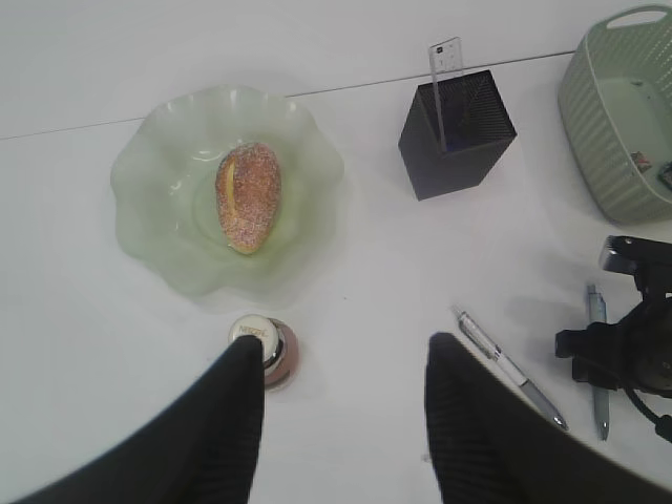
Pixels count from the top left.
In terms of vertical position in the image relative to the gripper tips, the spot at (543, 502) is further down.
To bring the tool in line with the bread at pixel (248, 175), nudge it left.
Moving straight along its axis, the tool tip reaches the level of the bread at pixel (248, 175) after 37.0 centimetres.
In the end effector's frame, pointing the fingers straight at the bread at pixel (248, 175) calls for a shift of 8.7 centimetres left and 4.9 centimetres down.
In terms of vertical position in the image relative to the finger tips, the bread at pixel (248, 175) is further up.
